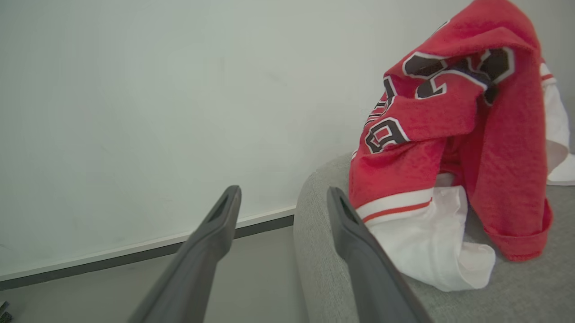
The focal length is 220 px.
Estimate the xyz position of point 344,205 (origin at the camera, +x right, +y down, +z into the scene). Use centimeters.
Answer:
(2.5, 1.1, 9.2)

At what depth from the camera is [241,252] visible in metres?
0.643

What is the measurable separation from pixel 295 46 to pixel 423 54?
0.353 metres

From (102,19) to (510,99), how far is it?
57.7cm

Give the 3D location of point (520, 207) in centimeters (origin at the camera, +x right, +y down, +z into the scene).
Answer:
(13.9, 1.7, 12.2)

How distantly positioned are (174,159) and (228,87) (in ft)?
0.713

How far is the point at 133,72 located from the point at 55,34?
14.2cm

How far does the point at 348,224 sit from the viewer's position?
0.081m

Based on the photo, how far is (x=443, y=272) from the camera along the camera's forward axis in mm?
129

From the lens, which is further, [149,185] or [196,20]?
[149,185]

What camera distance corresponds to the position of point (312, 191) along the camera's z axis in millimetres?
298

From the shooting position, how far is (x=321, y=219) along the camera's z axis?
25.0 centimetres

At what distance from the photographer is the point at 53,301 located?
0.599 meters

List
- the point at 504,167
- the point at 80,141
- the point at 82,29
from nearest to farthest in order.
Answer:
the point at 504,167 < the point at 82,29 < the point at 80,141

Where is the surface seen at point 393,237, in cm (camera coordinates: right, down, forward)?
(8.0, 4.3, 16.0)

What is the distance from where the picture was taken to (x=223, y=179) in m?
0.573

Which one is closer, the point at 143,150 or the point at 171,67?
the point at 171,67

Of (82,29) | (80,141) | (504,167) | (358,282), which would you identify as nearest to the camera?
(358,282)

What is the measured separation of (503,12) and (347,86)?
39.0 cm

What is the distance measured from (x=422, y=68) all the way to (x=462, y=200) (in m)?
0.099

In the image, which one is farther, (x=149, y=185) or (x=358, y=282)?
(x=149, y=185)

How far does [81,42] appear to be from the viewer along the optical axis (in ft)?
1.261

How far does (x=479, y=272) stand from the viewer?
12.5 centimetres
